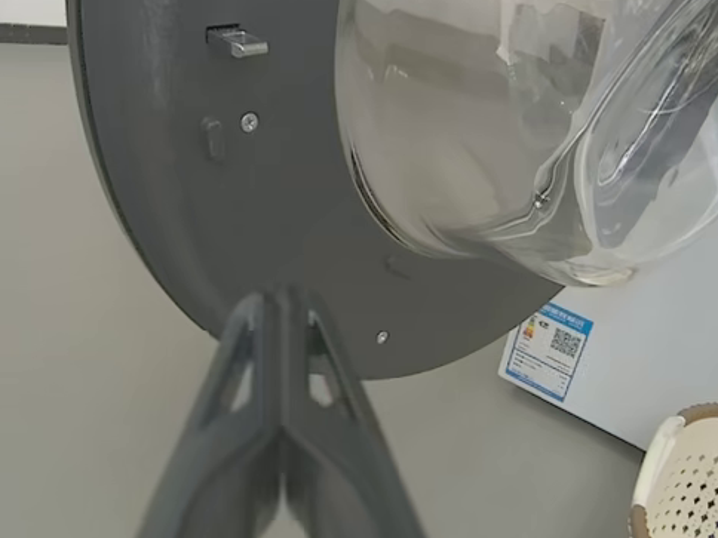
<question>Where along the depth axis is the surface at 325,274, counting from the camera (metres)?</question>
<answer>roughly 0.302 metres</answer>
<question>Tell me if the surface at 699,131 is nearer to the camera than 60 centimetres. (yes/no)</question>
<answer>yes</answer>
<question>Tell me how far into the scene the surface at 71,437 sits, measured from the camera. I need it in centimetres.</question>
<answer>roughly 63.3 centimetres</answer>
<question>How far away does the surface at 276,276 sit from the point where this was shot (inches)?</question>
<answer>roughly 11.1 inches</answer>
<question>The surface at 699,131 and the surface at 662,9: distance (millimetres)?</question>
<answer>roughly 74 millimetres</answer>
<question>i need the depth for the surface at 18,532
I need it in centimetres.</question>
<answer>roughly 55.3 centimetres</answer>
